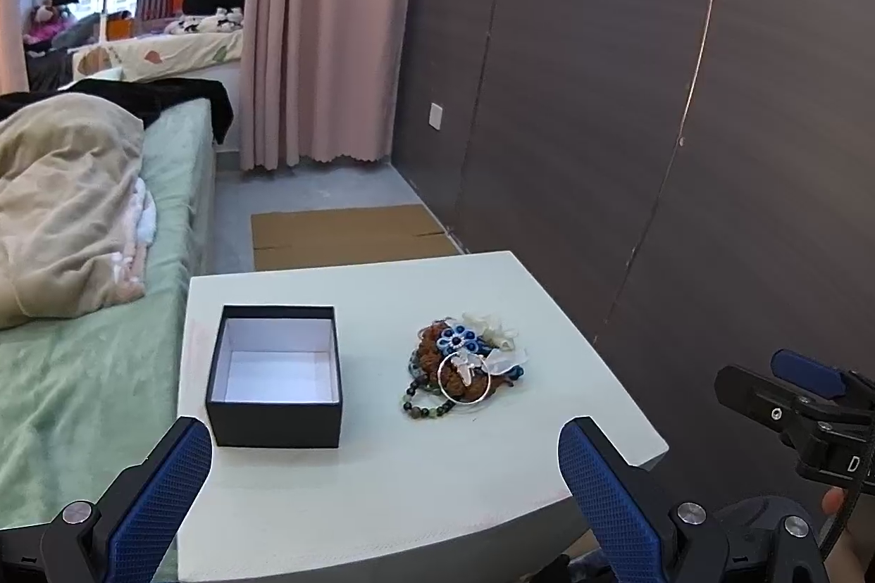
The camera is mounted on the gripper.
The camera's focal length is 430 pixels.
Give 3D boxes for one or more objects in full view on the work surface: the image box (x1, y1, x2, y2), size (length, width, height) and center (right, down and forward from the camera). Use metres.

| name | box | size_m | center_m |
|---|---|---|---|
| black open box | [206, 306, 342, 448] | [0.124, 0.113, 0.059] | [-0.137, 0.071, 0.345] |

